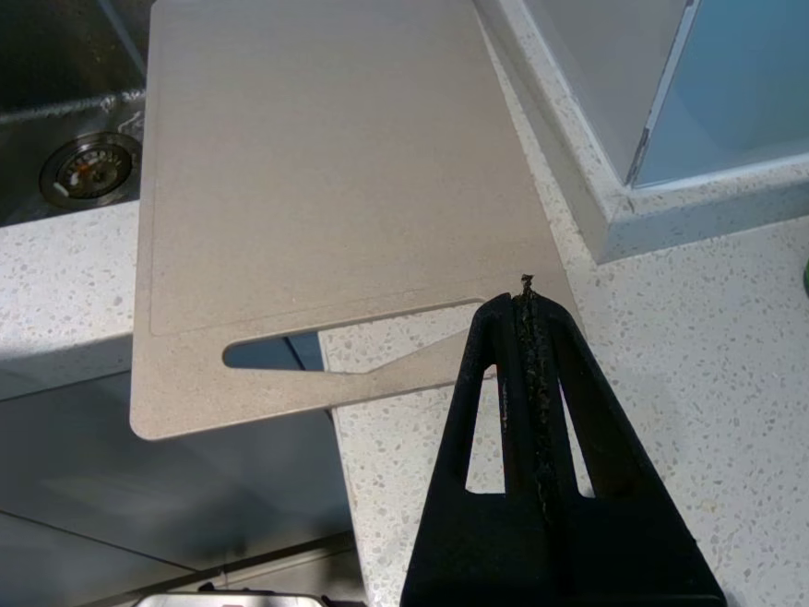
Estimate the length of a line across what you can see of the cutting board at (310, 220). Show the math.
Actual span ≈ 25.0 cm
Edge pixels: (139, 220), (547, 220)
Span in the image = 547 - 139 = 408 px
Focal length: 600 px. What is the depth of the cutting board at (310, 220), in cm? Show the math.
Distance = focal length × actual span / span in the image = 600 × 25.0 / 408 = 36.8 cm
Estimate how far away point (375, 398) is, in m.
0.32
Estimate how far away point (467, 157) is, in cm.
38.1
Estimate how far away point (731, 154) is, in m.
0.32
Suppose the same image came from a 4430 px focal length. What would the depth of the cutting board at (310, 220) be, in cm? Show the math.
Distance = focal length × actual span / span in the image = 4430 × 25.0 / 408 = 271.4 cm
